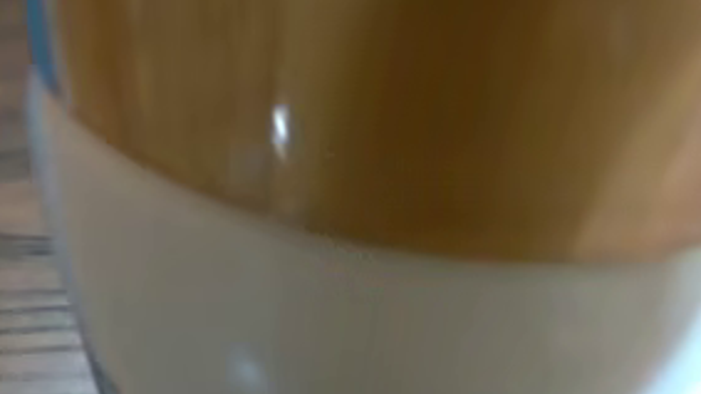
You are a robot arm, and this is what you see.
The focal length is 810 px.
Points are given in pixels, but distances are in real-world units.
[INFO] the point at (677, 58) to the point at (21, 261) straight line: 5 in
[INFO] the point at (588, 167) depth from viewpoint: 6 in
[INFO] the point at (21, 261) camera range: 6 in
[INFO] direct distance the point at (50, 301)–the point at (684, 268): 5 in
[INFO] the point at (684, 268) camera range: 7 in
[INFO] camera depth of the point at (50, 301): 6 in
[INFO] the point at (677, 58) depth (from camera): 6 in
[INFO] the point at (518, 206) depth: 6 in
